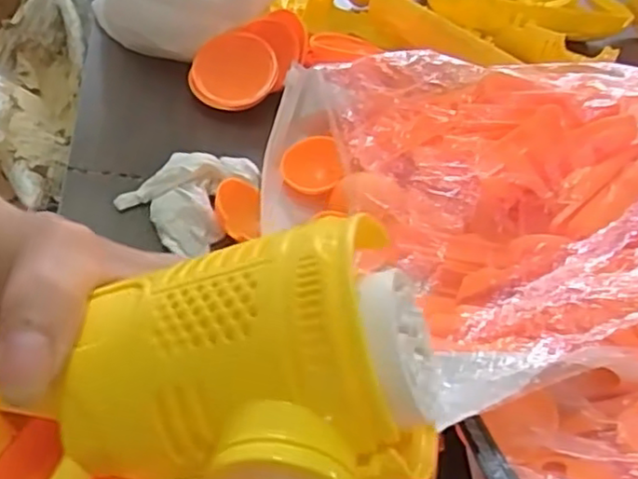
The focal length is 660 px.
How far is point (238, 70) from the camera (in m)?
0.434
